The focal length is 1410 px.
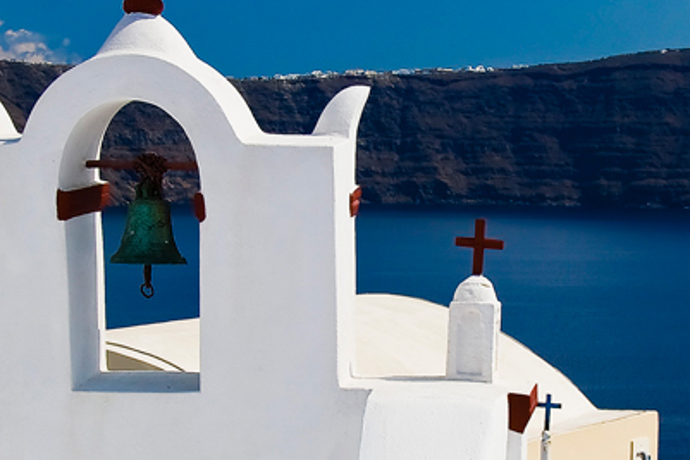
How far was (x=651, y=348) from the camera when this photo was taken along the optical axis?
2168 inches

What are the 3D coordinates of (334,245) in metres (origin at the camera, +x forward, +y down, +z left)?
(4.81, 0.05, 0.03)

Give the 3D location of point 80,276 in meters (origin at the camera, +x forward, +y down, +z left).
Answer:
(5.17, 0.17, 0.96)

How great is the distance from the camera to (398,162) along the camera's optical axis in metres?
77.0

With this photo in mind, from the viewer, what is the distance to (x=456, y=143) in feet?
250

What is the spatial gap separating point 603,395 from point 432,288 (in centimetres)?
2067

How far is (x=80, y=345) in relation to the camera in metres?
5.14

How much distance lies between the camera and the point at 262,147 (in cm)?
484

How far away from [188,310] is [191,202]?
62.0 meters

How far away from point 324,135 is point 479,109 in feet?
233

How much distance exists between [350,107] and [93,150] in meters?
0.97

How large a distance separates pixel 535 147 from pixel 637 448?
69.9 meters

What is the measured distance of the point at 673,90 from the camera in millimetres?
79642

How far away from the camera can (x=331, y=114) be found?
5.12 meters

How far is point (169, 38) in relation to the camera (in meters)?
5.04

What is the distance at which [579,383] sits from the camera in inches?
1859

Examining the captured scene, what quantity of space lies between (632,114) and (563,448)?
7206 centimetres

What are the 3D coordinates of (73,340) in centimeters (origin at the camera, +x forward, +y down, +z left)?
(507, 40, 97)
